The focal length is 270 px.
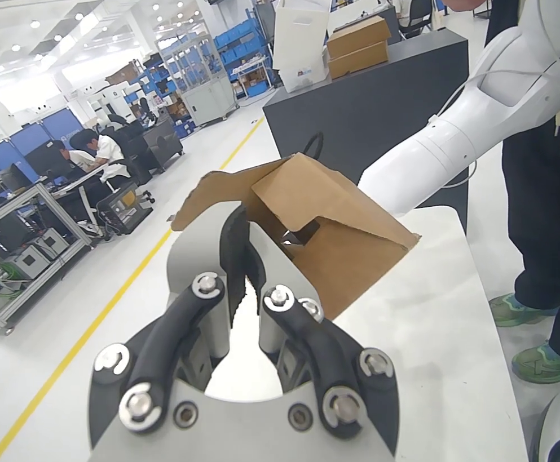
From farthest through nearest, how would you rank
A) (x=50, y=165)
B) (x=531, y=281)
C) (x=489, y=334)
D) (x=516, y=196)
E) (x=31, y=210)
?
(x=31, y=210) > (x=50, y=165) > (x=531, y=281) > (x=516, y=196) > (x=489, y=334)

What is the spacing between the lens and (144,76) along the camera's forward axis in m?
5.18

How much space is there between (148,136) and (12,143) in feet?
9.40

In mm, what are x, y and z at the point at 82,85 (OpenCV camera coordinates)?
(-4669, -3492, 5645)

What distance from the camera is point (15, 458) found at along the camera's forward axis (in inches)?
44.38

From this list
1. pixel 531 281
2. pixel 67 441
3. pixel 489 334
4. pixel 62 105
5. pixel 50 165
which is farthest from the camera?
pixel 62 105

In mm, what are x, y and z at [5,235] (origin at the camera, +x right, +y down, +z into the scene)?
(-2884, 49, 2383)

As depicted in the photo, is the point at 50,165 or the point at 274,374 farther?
the point at 50,165

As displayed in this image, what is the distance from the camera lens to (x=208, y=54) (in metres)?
5.23

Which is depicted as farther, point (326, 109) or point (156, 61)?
point (156, 61)

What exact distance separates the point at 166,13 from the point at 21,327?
7216 millimetres

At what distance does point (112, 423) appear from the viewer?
0.05 m

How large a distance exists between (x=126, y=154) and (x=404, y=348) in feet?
14.03

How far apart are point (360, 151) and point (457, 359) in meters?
0.93

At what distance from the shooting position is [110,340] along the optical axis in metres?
1.61

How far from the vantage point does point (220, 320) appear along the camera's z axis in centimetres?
8.7

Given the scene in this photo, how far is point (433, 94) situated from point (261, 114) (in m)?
4.33

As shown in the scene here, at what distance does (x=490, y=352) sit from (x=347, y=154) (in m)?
0.94

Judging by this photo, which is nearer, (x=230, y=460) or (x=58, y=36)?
(x=230, y=460)

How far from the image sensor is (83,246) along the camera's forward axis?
2690 millimetres

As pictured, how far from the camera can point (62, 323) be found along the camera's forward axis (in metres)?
1.90

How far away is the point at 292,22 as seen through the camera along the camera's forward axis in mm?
1016

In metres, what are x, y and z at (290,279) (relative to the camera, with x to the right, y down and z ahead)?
(0.004, 0.017, 0.100)
